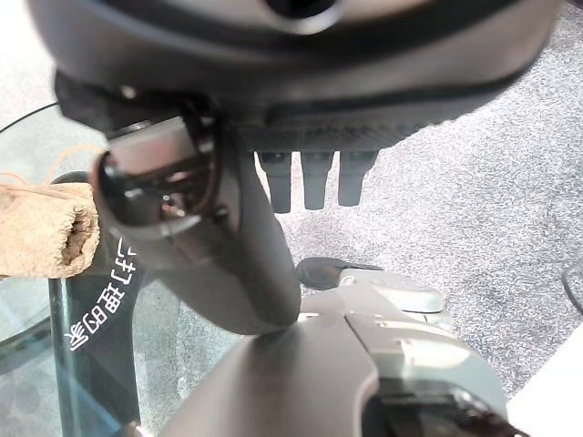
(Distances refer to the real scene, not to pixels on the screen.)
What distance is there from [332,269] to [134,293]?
380mm

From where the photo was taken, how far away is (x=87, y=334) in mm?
336

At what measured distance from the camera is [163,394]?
63.6 centimetres

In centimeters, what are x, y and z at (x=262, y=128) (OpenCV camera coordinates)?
(-0.6, -2.2, 6.2)

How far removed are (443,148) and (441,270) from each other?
0.259 meters

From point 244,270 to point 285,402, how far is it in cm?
4.2

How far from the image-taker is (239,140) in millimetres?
61

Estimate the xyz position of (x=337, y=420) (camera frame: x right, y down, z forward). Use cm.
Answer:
(1.2, 5.0, 7.0)

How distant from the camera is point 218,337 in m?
0.629

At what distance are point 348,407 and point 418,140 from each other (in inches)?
24.80

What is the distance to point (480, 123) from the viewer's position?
580 mm

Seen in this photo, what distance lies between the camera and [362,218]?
59.9cm

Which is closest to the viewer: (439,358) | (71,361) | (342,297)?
(439,358)

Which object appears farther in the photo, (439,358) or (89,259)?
(89,259)

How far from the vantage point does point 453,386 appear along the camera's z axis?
8.1 centimetres

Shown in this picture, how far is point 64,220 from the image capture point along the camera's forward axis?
0.325m

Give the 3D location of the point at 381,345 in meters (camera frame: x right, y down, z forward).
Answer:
(0.034, 0.045, 0.102)

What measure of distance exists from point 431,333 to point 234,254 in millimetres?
98

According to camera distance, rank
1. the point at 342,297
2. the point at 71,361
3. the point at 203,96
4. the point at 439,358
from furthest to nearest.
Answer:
the point at 71,361 > the point at 342,297 > the point at 439,358 > the point at 203,96

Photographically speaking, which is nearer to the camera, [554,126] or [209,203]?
[209,203]

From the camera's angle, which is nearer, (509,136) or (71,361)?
(71,361)

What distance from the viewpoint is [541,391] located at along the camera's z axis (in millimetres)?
519

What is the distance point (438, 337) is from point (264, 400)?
74 millimetres
